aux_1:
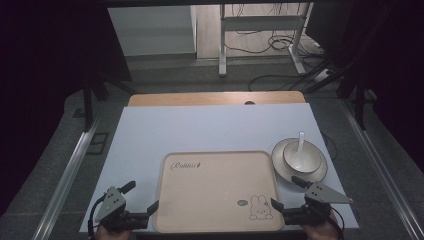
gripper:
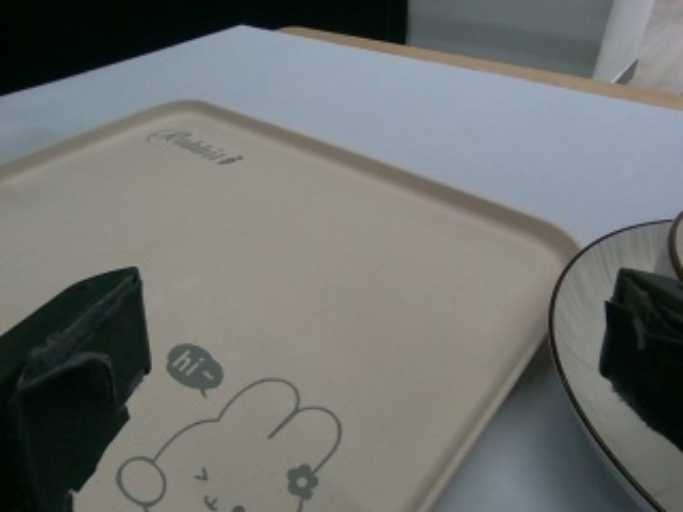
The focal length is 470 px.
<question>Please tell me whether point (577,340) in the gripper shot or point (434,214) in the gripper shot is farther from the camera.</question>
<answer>point (434,214) in the gripper shot</answer>
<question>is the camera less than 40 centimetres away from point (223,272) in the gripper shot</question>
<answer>yep</answer>
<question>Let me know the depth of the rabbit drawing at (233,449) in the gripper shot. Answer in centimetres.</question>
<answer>17.4 centimetres</answer>
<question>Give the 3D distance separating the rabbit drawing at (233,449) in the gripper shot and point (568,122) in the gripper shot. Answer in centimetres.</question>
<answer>35.8 centimetres</answer>
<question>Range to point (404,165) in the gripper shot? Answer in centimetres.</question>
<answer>34.0 centimetres</answer>
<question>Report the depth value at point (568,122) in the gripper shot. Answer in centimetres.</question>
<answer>38.2 centimetres</answer>
